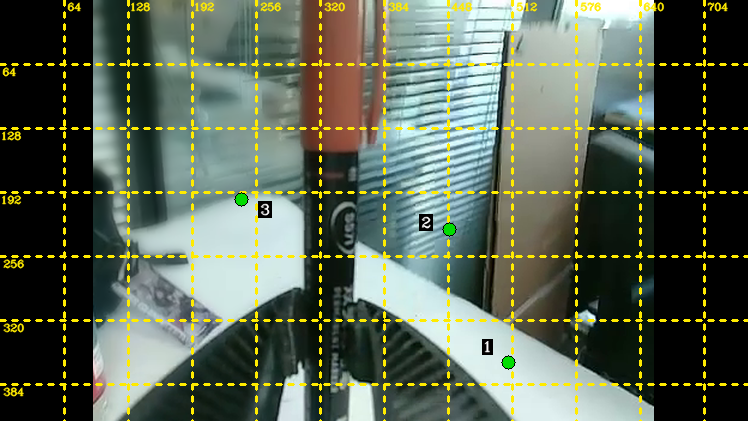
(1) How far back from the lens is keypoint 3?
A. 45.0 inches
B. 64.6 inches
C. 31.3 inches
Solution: C
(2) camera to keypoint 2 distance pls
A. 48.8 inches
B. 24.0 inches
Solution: A
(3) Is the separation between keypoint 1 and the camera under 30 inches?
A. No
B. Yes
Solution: B
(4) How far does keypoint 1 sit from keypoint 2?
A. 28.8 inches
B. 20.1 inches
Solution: A
